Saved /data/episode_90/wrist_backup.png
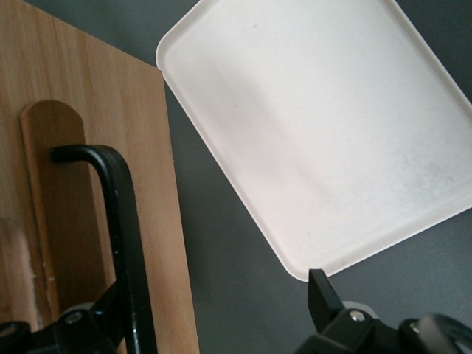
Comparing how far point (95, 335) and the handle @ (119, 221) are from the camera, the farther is the handle @ (119, 221).
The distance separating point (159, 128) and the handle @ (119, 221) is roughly 12.3 cm.
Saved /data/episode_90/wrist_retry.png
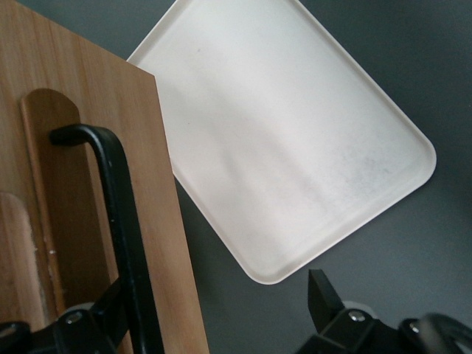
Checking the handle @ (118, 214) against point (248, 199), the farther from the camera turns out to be point (248, 199).
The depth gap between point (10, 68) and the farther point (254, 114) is 24.0 cm.
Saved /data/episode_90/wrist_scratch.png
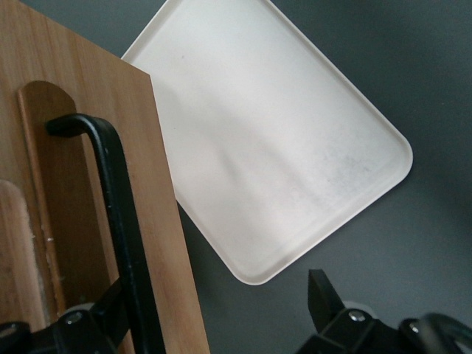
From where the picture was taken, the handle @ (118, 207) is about 12.2 cm away.
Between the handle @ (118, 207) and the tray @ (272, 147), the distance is 26.7 cm.
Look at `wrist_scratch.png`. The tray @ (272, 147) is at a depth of 36.6 cm.
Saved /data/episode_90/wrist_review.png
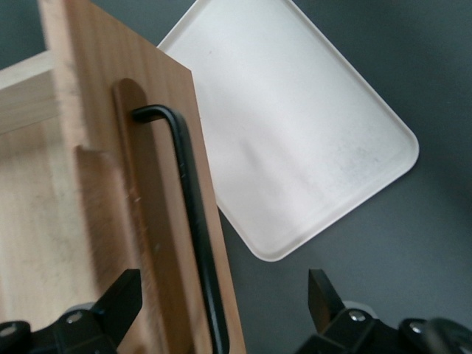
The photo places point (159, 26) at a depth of 46.3 cm.
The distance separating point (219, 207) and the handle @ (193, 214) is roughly 29.2 cm.
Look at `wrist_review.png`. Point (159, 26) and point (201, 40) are 8.3 cm apart.
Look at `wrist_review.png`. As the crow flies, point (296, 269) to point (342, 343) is 34.6 cm.
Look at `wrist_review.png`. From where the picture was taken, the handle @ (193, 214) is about 15.7 cm away.
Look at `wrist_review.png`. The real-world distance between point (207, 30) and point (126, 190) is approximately 36.1 cm.
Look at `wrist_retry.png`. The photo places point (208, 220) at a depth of 39.8 cm.
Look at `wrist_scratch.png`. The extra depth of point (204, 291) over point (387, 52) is 9.1 cm.
